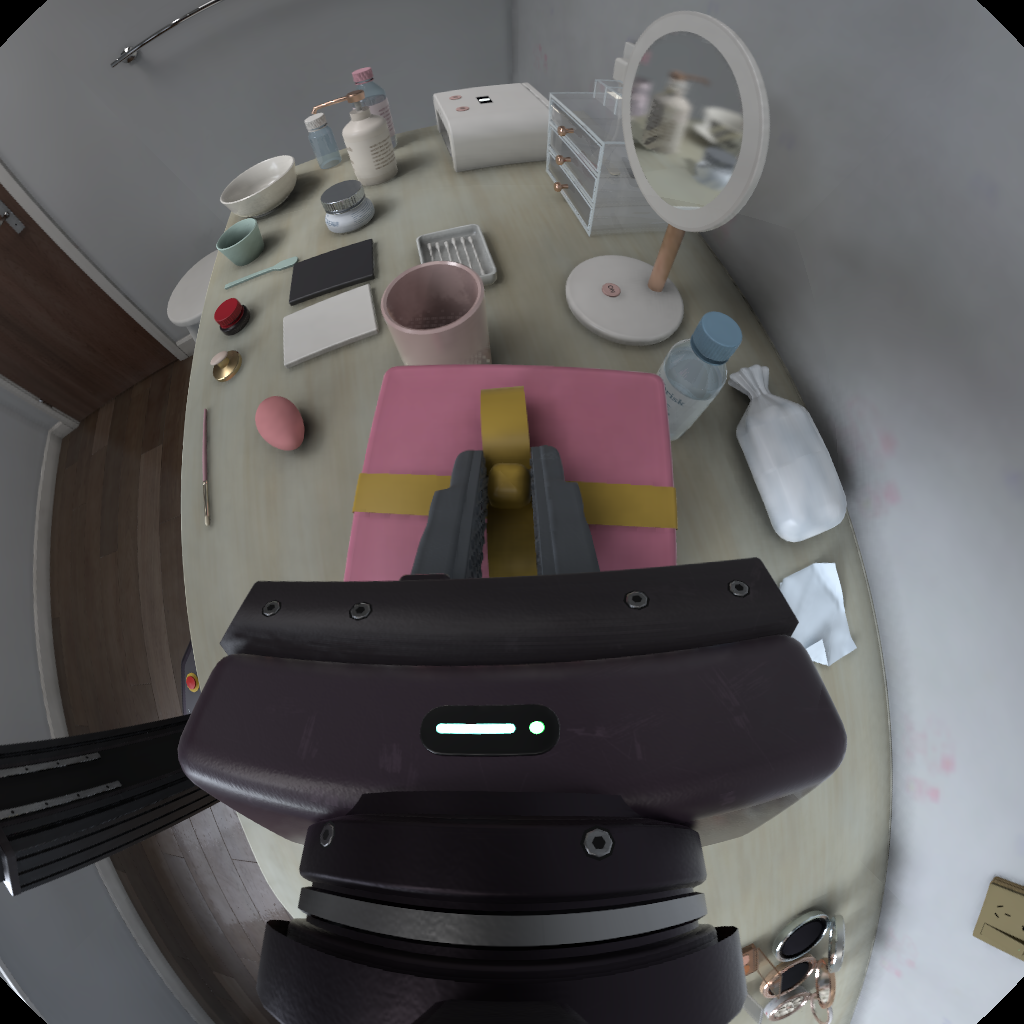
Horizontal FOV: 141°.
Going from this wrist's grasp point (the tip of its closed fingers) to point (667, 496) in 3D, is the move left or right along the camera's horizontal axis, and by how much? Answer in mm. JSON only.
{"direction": "right", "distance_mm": 67}

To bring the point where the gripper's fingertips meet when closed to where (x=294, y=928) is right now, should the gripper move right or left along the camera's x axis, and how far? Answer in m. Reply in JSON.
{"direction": "left", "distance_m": 0.025}

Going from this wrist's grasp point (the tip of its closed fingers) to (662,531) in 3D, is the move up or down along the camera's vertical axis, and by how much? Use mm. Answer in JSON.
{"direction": "down", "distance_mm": 24}

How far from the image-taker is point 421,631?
68 mm

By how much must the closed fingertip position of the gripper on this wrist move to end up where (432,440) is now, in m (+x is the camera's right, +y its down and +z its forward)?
(-0.034, -0.016, 0.019)

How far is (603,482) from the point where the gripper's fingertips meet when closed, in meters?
0.041

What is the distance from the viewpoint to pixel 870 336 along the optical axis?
227 millimetres

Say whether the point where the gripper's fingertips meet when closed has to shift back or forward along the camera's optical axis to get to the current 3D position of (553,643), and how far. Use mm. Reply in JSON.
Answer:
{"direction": "back", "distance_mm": 99}

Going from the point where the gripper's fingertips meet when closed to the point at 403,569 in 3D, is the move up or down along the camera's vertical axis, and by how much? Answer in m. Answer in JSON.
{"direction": "down", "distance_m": 0.040}

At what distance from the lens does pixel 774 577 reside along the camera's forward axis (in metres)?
0.297

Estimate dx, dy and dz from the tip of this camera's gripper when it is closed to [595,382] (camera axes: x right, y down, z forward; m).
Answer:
(0.040, -0.044, 0.024)

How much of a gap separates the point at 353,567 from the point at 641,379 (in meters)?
0.157

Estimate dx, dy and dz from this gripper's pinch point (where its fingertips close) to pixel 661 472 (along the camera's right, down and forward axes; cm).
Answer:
(6.6, -0.1, 0.8)

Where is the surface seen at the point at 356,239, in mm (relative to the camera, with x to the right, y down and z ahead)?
(-184, -323, 398)

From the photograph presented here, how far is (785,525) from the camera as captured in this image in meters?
0.276

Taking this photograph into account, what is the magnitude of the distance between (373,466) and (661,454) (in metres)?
0.128

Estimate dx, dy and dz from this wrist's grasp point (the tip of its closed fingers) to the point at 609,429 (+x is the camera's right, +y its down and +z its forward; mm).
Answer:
(45, -20, 16)

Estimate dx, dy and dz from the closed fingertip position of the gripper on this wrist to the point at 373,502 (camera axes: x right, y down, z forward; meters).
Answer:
(-0.059, 0.012, 0.011)

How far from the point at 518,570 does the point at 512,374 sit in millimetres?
98

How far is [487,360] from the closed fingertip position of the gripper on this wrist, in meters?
0.187
